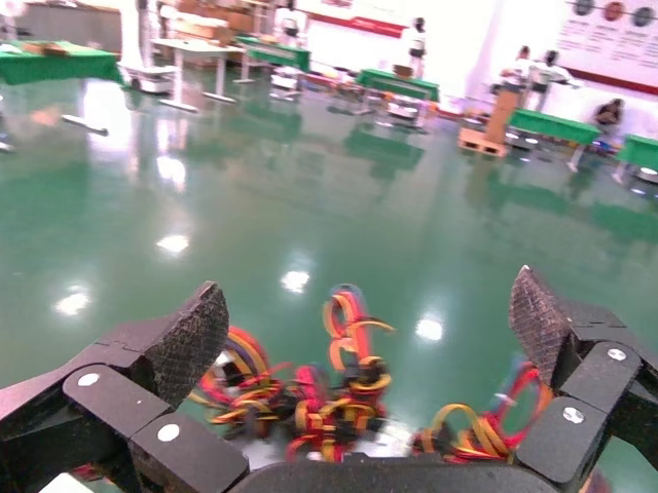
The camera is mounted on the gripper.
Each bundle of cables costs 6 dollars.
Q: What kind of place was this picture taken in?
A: It looks like a large indoor workshop or lab with several work tables around the room.
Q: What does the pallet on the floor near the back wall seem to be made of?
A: It seems to be made of wood.
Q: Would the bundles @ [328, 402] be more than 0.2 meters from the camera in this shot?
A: yes
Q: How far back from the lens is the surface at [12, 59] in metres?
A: 2.95
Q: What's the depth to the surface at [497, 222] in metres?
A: 3.40
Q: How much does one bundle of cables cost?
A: 6 dollars
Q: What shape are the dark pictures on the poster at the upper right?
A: They are round, like circles.
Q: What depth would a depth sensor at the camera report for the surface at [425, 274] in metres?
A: 2.62
